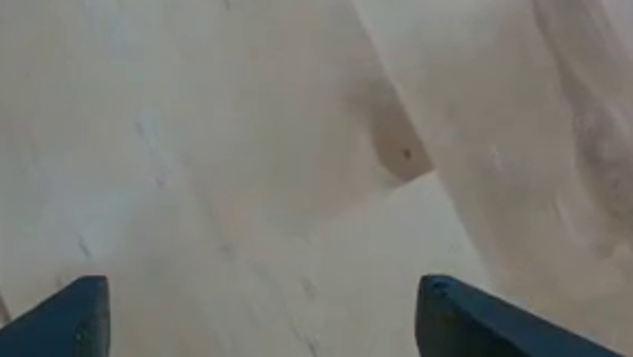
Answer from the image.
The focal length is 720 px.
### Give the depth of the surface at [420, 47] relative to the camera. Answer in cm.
Around 14.6 cm.

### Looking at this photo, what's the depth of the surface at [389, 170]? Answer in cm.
Around 14.3 cm.

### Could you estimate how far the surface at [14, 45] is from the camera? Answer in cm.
Around 13.4 cm.

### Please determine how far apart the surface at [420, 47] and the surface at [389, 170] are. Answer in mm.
Around 25 mm.

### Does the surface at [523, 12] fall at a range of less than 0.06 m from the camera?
No.

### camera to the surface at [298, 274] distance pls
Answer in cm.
Around 13.9 cm.

